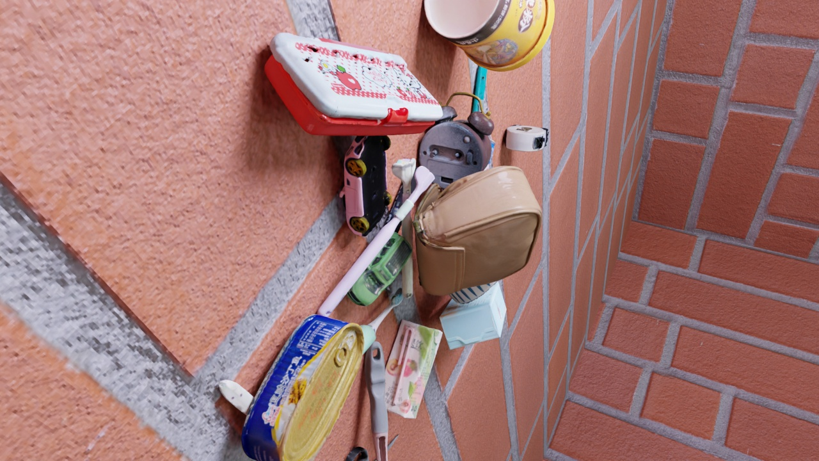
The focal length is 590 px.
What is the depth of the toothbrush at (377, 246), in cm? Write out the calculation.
Edge pixels: (428, 169), (319, 314)
Physical size parallel to the image plane ≈ 18.9 cm
Size in pixels = sqrt((428 - 319)^2 + (314 - 169)^2) = 181 px
Distance from the camera = focal length * physical size / size in pixels = 590 * 18.9 / 181 = 61.6 cm
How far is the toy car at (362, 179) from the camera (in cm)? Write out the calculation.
Edge pixels: (363, 136), (365, 235)
Physical size parallel to the image plane ≈ 9.8 cm
Size in pixels = sqrt((365 - 363)^2 + (235 - 136)^2) = 99 px
Distance from the camera = focal length * physical size / size in pixels = 590 * 9.8 / 99 = 58.4 cm
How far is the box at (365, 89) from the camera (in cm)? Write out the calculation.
Edge pixels: (268, 78), (442, 107)
Physical size parallel to the image plane ≈ 15.4 cm
Size in pixels = sqrt((442 - 268)^2 + (107 - 78)^2) = 176 px
Distance from the camera = focal length * physical size / size in pixels = 590 * 15.4 / 176 = 51.6 cm
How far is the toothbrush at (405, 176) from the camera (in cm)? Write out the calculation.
Edge pixels: (404, 158), (404, 298)
Physical size parallel to the image plane ≈ 16.0 cm
Size in pixels = 298 - 158 = 140 px
Distance from the camera = focal length * physical size / size in pixels = 590 * 16.0 / 140 = 67.4 cm
